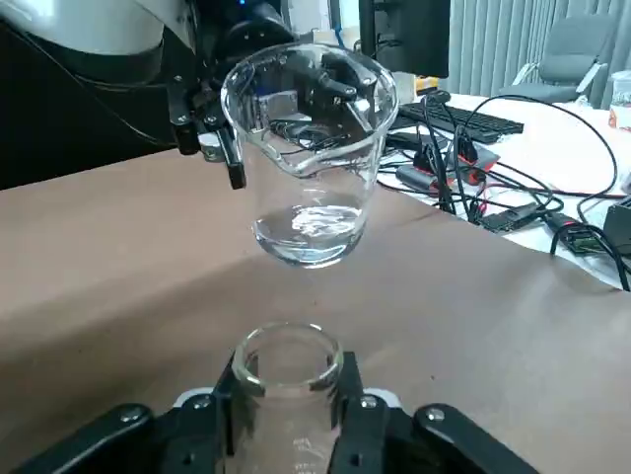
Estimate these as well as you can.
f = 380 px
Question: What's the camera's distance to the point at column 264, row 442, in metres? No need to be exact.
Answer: ~0.13 m

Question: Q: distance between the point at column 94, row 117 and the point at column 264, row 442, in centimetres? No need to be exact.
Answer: ~115 cm

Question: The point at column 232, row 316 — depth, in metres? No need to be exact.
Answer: ~0.42 m

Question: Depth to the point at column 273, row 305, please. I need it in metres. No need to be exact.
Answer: ~0.43 m

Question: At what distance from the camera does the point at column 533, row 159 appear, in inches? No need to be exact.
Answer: ~28 in

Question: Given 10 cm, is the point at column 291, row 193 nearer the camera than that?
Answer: No

